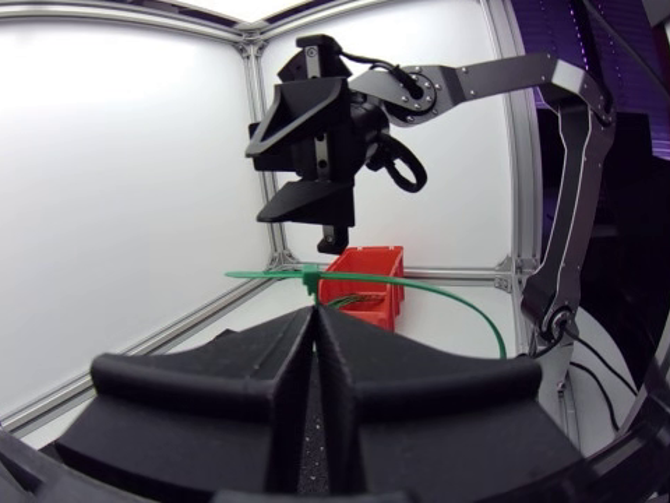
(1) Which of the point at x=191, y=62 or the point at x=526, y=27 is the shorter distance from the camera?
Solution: The point at x=191, y=62
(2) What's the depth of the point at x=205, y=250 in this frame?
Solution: 77.8 cm
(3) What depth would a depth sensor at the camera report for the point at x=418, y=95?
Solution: 25.5 cm
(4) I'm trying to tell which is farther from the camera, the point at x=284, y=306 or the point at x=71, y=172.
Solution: The point at x=284, y=306
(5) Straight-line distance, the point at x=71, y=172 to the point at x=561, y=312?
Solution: 82.5 cm
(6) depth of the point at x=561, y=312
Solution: 31.5 cm
